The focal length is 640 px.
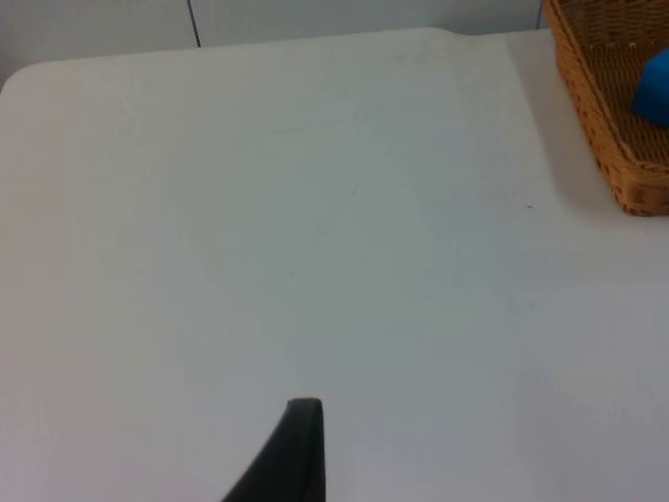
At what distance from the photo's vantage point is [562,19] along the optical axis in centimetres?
62.6

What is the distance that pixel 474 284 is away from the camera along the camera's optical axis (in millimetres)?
503

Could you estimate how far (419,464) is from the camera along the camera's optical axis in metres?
0.41

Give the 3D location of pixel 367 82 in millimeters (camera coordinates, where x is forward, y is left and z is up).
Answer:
(688, -31, 193)

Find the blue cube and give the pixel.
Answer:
[658,88]

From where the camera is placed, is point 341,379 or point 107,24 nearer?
point 341,379

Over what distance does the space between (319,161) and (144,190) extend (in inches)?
6.43

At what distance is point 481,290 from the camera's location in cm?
49.8

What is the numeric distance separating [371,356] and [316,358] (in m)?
0.04

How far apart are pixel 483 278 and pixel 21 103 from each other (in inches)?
20.60

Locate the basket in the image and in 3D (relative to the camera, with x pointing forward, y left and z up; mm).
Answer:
(612, 137), at (510, -216, 99)

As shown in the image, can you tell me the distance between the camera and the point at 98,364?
1.544ft

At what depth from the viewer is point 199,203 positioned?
1.897 feet

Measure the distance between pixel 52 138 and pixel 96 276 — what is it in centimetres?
20.3

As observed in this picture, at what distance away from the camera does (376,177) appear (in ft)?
1.93

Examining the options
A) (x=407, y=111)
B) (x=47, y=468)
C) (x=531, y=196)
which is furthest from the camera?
(x=407, y=111)

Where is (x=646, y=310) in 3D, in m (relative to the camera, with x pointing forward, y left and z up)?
(0.479, -0.228, -0.035)

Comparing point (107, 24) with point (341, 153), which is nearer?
point (341, 153)

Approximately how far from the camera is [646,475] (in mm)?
399
